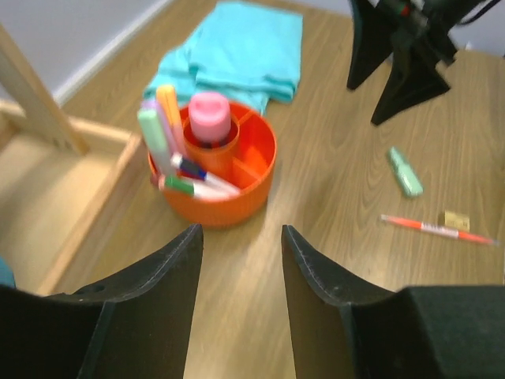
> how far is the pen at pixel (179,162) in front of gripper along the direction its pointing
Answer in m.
0.155 m
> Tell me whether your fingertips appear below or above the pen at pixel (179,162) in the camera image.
below
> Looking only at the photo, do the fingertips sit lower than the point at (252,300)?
no
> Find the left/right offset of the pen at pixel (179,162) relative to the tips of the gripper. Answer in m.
left by 0.073 m
